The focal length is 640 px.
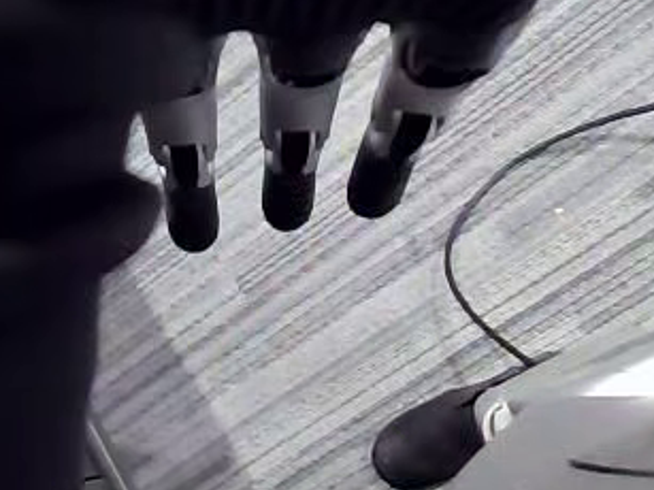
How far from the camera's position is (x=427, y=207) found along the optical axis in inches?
25.14

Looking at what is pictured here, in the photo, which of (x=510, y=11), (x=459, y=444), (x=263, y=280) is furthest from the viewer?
(x=263, y=280)

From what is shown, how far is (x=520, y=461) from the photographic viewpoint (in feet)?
0.64

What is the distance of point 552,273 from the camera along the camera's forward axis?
602mm

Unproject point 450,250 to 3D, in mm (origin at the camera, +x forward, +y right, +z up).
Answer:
(624, 108, -7)

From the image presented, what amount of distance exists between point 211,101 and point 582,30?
0.59m

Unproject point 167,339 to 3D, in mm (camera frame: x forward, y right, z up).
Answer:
(650, -164, -95)

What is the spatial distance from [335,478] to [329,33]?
1.841ft

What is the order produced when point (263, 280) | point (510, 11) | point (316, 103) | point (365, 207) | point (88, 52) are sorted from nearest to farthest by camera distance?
point (88, 52) → point (510, 11) → point (316, 103) → point (365, 207) → point (263, 280)

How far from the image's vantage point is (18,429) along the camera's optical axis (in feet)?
0.17

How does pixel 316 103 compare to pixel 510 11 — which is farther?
pixel 316 103

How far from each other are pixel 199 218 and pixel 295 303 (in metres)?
0.49

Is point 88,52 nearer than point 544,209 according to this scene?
Yes

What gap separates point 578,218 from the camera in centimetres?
61.1

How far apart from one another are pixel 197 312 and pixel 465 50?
576mm

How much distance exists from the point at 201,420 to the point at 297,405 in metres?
0.10

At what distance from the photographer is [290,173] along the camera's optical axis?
0.17m

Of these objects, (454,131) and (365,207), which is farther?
(454,131)

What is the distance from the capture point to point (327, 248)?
64.6 cm

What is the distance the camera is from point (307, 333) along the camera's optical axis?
2.056 ft

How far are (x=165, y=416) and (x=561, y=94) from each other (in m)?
0.47

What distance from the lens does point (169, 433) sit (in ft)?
2.05

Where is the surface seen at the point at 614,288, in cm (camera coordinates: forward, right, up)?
(59.0, 23.1, -4.0)
